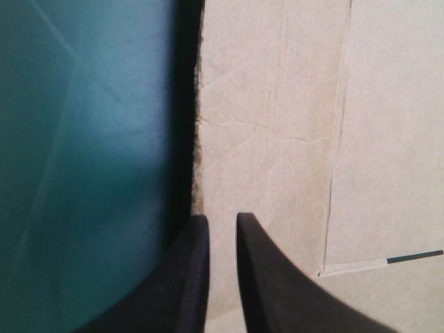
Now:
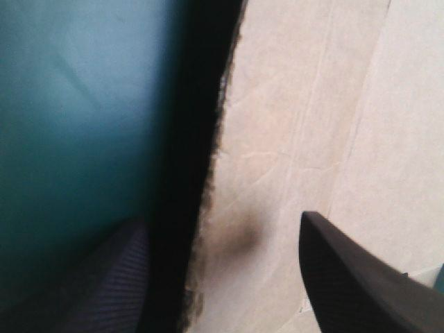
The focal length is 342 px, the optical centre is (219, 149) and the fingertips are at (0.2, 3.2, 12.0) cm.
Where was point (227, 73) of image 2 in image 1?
[198, 64]
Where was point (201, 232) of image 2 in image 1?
[196, 180]
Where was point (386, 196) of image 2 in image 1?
[393, 170]
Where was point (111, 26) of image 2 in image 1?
[124, 47]
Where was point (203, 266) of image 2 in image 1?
[202, 205]
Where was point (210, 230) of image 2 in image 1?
[203, 179]
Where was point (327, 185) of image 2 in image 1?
[317, 156]
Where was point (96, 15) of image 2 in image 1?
[112, 41]
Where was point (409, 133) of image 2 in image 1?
[405, 112]
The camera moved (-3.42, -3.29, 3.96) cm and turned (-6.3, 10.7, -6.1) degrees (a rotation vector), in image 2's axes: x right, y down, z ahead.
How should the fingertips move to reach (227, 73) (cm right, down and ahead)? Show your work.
Match in image 1: (198, 64)
Lens distortion: small
Corrected for the turn = (198, 64) rotated by (6.3, -10.7, 6.1) degrees = (142, 14)
Shift in x = 142 - 227 = -85 px
Pixels from centre = 142 - 219 = -77 px
Depth = (focal length * move right - pixels from centre * move ahead) / shift = (342 * (-3.42) - (-77) * 3.96) / (-85) = (-1169.64 - (-304.92)) / (-85) = -864.72 / (-85) = 10.2 cm
Right of the camera = (x - centre x) * depth / focal length = (227 - 219) * 10.2 / 342 = 0.2 cm
Down from the camera = (y - centre y) * depth / focal length = (73 - 149) * 10.2 / 342 = -2.3 cm
From the fingertips = (right, down, depth) - fingertips = (0.2, -2.3, 10.2) - (0.2, 3.2, 12.0) = (0.0, -5.5, -1.8) cm
Between the fingers? no
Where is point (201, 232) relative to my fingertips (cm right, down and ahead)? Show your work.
Match in image 1: (196, 180)
Lens distortion: small
Corrected for the turn = (196, 180) rotated by (6.3, -10.7, 6.1) degrees = (129, 136)
Shift in y = 136 - 232 = -96 px
Pixels from centre = 136 - 149 = -13 px
Depth = (focal length * move down - pixels from centre * move ahead) / shift = (342 * (-3.29) - (-13) * 3.96) / (-96) = (-1125.18 - (-51.48)) / (-96) = -1073.7 / (-96) = 11.2 cm
Right of the camera = (x - centre x) * depth / focal length = (201 - 219) * 11.2 / 342 = -0.6 cm
Down from the camera = (y - centre y) * depth / focal length = (232 - 149) * 11.2 / 342 = 2.7 cm
From the fingertips = (right, down, depth) - fingertips = (-0.6, 2.7, 11.2) - (0.2, 3.2, 12.0) = (-0.8, -0.5, -0.8) cm
Between the fingers? yes
